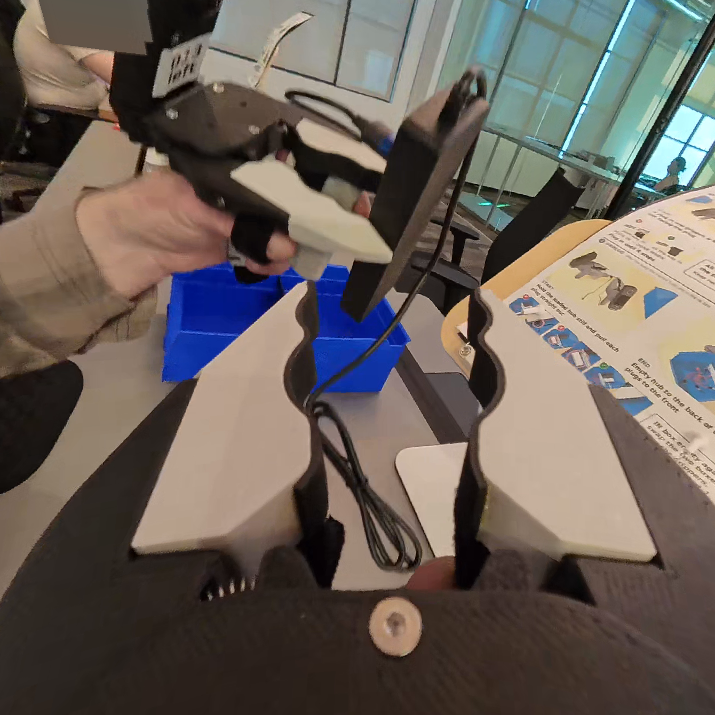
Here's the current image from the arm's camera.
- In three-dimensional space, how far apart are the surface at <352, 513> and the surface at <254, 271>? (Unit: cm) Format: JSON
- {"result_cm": 27.7}
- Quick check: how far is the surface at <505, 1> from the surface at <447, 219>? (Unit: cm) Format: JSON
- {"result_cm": 578.0}
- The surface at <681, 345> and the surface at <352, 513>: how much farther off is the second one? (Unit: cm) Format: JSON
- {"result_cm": 11.8}
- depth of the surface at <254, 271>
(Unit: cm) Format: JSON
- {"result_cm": 31.5}
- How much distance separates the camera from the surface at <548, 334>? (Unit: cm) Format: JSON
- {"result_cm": 41.1}
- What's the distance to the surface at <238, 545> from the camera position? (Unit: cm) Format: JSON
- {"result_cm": 6.7}
